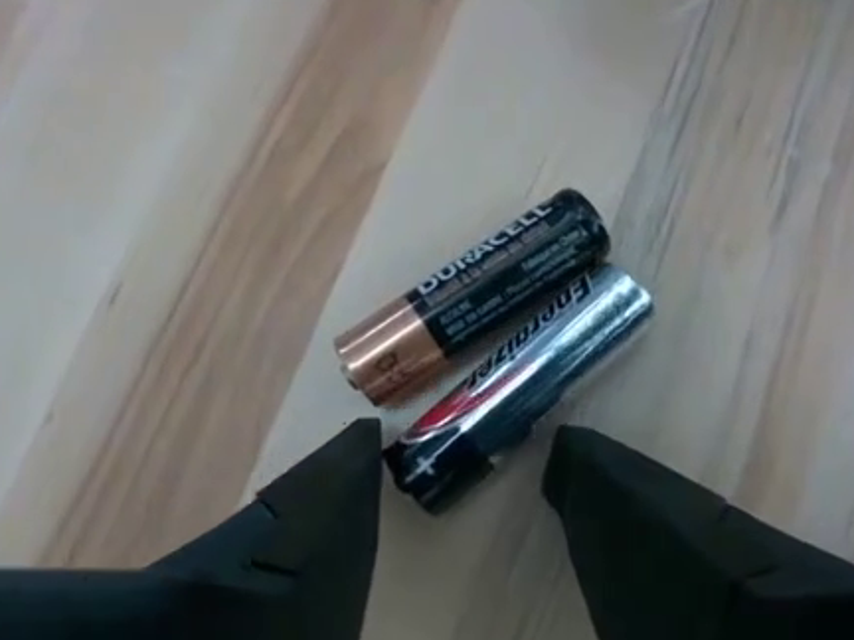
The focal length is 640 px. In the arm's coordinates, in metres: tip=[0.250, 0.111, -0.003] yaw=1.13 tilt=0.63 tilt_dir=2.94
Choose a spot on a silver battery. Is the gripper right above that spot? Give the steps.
Silver battery: at (429, 467)
Spot straight below the gripper: (474, 455)
Gap right in the image ≈ -0.006 m
Gap up in the image ≈ -0.002 m
Image right, in the arm's axes = (cos(yaw), sin(yaw)) = (cos(1.13), sin(1.13)) = (0.427, 0.904)
Image up, in the arm's axes = (-sin(yaw), cos(yaw)) = (-0.904, 0.427)
Move = gap right × image right + gap up × image up = -0.006 × (0.427, 0.904) + (-0.002) × (-0.904, 0.427) = (-0.001, -0.006) m
New position = tip + move = (0.250, 0.111) + (-0.001, -0.006) = (0.249, 0.105) m
Distance to move = √((-0.001)² + (-0.006)²) = 0.006 m
Lined up (within 0.02 m)? 0.006 < 0.02, so yes
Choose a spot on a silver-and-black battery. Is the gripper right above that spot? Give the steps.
Silver-and-black battery: at (518, 380)
Spot straight below the gripper: (474, 455)
Gap right in the image ≈ 0.008 m
Gap up in the image ≈ 0.011 m
Image right, in the arm's axes = (cos(yaw), sin(yaw)) = (cos(1.13), sin(1.13)) = (0.427, 0.904)
Image up, in the arm's axes = (-sin(yaw), cos(yaw)) = (-0.904, 0.427)
Move = gap right × image right + gap up × image up = 0.008 × (0.427, 0.904) + 0.011 × (-0.904, 0.427) = (-0.007, 0.012) m
New position = tip + move = (0.250, 0.111) + (-0.007, 0.012) = (0.243, 0.123) m
Distance to move = √((-0.007)² + 0.012²) = 0.014 m
Lined up (within 0.02 m)? 0.014 < 0.02, so yes
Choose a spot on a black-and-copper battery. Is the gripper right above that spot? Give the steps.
Black-and-copper battery: at (469, 301)
Spot straight below the gripper: (474, 455)
Gap right in the image ≈ 0.001 m
Gap up in the image ≈ 0.024 m
Image right, in the arm's axes = (cos(yaw), sin(yaw)) = (cos(1.13), sin(1.13)) = (0.427, 0.904)
Image up, in the arm's axes = (-sin(yaw), cos(yaw)) = (-0.904, 0.427)
Move = gap right × image right + gap up × image up = 0.001 × (0.427, 0.904) + 0.024 × (-0.904, 0.427) = (-0.021, 0.011) m
New position = tip + move = (0.250, 0.111) + (-0.021, 0.011) = (0.229, 0.122) m
Distance to move = √((-0.021)² + 0.011²) = 0.024 m
Lined up (within 0.02 m)? 0.024 ≥ 0.02, so no
